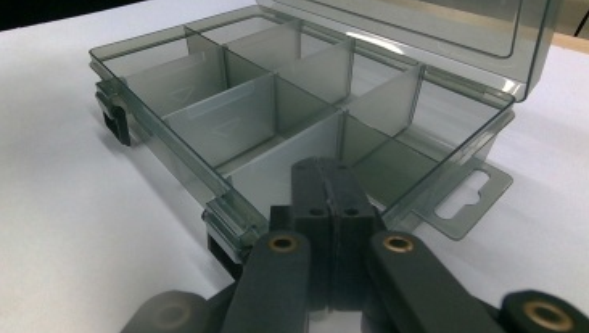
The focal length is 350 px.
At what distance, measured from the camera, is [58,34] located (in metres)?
0.354

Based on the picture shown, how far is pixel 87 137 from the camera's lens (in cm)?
21.4

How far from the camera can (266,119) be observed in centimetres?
19.1

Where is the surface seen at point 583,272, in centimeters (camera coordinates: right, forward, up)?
(11.4, 13.9, -4.2)

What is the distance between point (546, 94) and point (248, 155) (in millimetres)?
206

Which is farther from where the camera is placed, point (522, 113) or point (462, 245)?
point (522, 113)

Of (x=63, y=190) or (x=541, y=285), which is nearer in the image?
(x=541, y=285)

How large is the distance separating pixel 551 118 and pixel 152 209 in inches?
9.39

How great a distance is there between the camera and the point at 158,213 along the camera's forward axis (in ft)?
0.543

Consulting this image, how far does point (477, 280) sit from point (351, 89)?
13.5 cm

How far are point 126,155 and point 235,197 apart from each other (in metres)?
0.117

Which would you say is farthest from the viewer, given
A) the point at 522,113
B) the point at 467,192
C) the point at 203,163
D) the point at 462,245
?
the point at 522,113

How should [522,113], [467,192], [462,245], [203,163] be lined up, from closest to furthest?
[203,163] → [462,245] → [467,192] → [522,113]

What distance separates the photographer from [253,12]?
248mm

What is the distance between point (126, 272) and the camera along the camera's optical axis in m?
0.142

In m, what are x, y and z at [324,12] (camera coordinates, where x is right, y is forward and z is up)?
(0.018, 0.213, 0.094)

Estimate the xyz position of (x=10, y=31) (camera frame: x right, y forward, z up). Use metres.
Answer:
(-0.304, 0.365, 0.145)

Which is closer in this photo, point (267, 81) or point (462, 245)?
point (462, 245)

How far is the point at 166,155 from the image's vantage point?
0.168 meters

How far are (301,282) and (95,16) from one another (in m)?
0.447

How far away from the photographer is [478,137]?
13.1 cm

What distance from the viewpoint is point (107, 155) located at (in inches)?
7.86

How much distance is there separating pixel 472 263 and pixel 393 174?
1.87 inches
